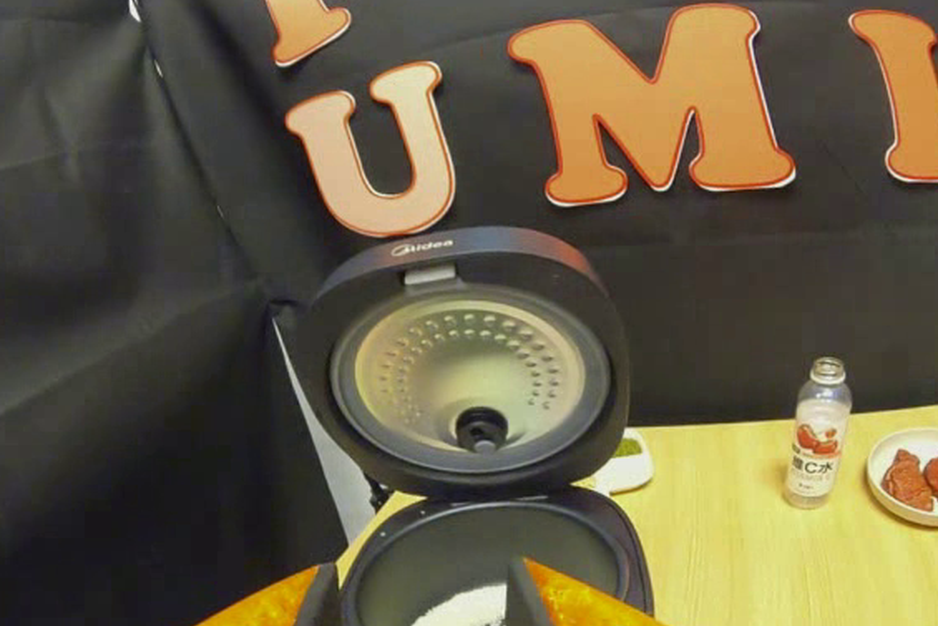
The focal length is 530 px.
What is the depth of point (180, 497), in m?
0.84
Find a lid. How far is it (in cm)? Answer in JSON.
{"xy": [459, 336], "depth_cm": 36.1}
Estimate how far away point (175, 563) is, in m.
0.80
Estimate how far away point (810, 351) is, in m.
0.62
